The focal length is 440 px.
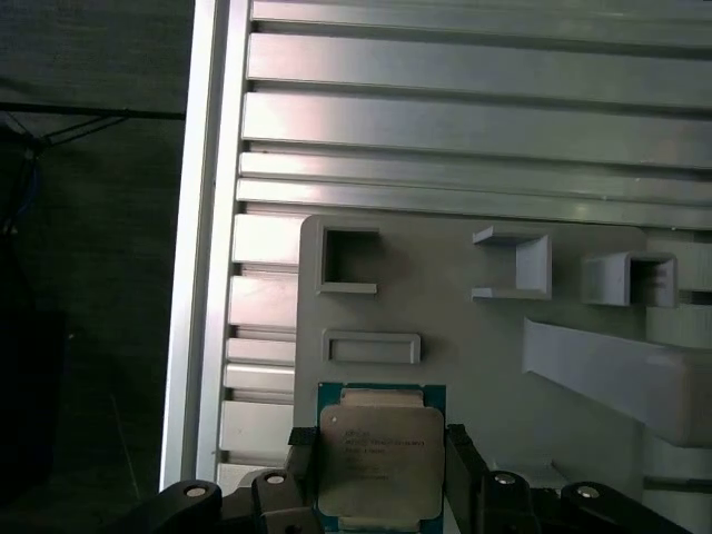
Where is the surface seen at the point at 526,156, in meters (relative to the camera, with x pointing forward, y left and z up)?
(0.284, -0.112, 0.075)

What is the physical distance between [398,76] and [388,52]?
1.7 cm

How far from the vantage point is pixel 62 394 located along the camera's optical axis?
1.123 m

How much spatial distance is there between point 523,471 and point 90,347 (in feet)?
3.835

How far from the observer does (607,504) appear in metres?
0.103

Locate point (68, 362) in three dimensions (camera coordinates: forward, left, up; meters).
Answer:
(1.127, 0.736, -0.234)

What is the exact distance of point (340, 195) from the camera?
0.285 meters

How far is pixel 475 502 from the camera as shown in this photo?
114mm

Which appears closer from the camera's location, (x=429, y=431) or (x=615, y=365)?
(x=429, y=431)

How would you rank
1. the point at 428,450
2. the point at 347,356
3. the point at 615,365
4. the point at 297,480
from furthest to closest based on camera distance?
the point at 347,356
the point at 615,365
the point at 428,450
the point at 297,480

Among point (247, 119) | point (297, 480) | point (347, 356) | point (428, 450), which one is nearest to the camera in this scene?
point (297, 480)

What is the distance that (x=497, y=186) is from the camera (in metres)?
0.285

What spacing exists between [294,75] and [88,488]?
124.7cm

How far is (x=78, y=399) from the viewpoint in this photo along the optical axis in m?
1.122

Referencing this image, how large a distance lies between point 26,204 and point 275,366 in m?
1.166

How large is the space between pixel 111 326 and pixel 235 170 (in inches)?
40.56

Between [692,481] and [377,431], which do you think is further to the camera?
[692,481]

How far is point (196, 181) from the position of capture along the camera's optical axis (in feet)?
0.933

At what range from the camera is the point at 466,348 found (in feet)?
0.896

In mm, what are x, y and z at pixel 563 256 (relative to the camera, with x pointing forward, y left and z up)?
(275, -131, 9)

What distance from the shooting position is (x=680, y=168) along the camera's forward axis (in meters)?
0.284

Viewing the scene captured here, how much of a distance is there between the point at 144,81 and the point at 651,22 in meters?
1.210
